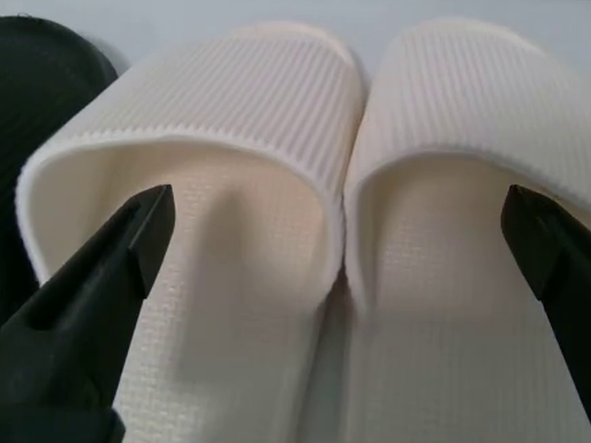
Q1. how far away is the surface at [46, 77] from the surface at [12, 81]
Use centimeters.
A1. 1.5 centimeters

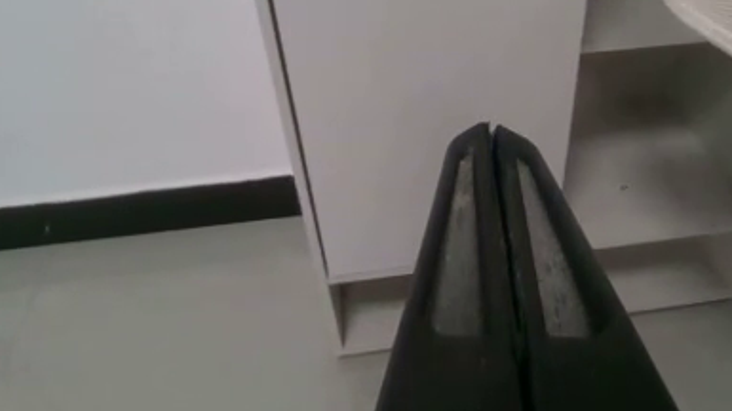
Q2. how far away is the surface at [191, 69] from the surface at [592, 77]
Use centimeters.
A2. 57.1 centimeters

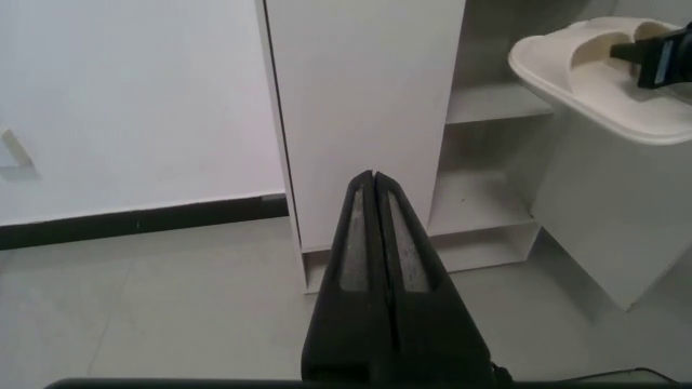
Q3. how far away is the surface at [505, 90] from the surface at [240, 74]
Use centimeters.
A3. 56.9 centimeters

